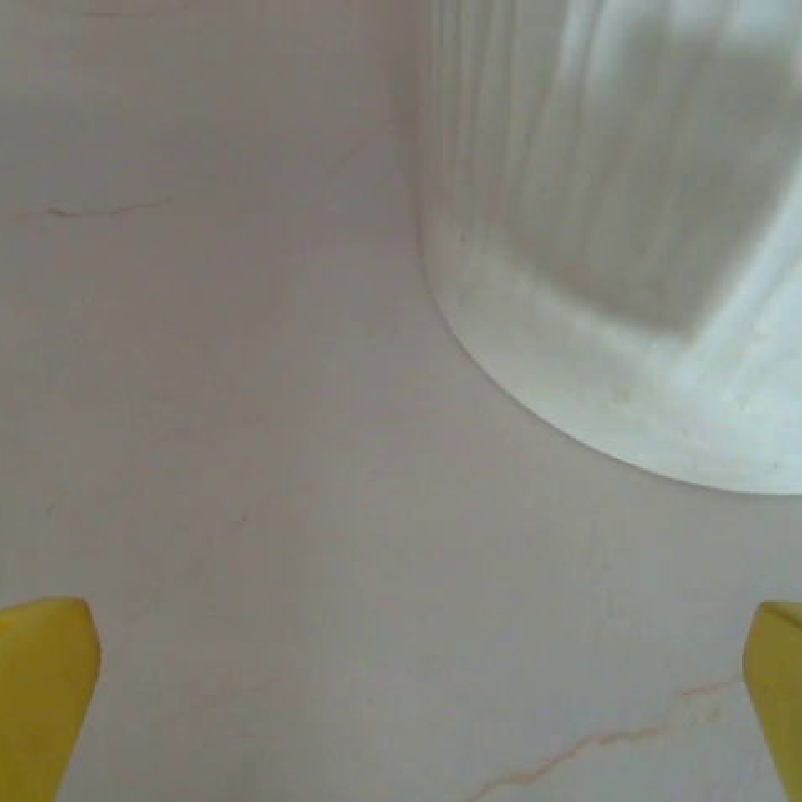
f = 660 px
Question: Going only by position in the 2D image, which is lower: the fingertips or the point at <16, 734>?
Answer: The point at <16, 734>

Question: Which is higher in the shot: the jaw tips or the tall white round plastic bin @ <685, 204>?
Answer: The tall white round plastic bin @ <685, 204>

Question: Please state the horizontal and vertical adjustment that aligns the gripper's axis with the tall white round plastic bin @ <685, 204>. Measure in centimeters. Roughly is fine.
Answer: 5 to the right; 5 up

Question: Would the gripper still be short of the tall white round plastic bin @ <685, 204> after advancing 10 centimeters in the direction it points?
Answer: No

